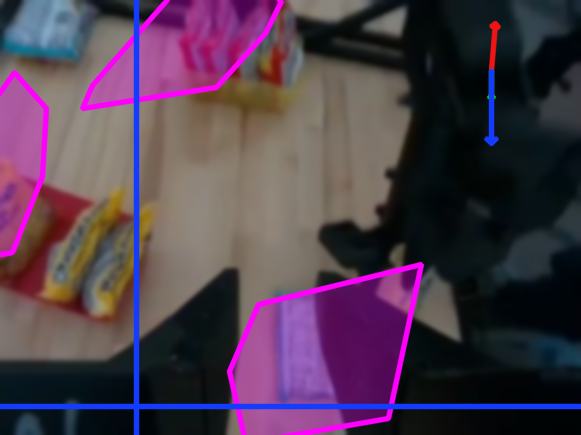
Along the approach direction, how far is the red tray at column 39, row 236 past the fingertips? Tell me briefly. Approximately 0.325 meters.
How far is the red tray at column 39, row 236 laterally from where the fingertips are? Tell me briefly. Just about 0.254 meters left.
